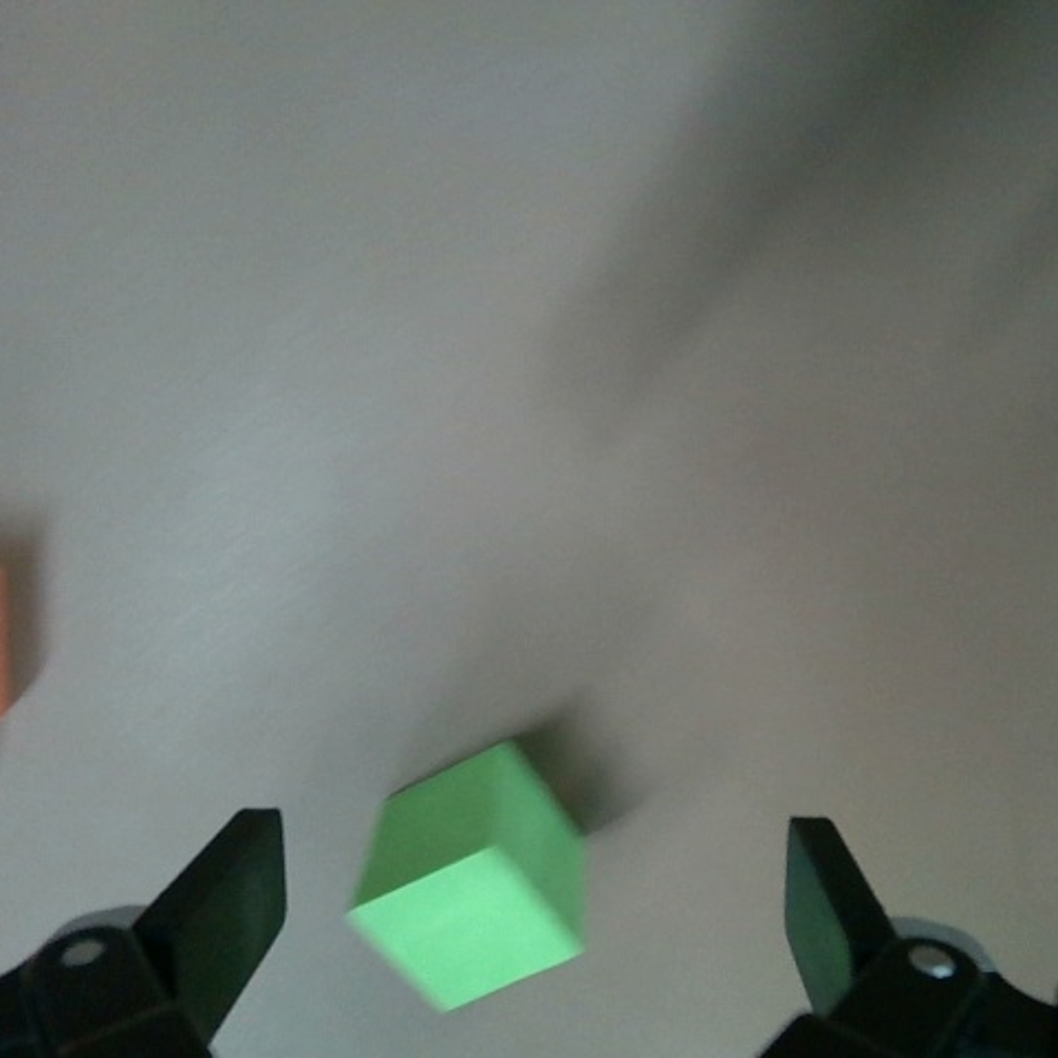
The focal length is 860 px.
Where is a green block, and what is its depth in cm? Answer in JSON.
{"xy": [468, 902], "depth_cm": 30.1}
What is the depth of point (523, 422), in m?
0.296
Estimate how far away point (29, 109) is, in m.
0.258
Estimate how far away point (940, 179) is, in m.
0.267
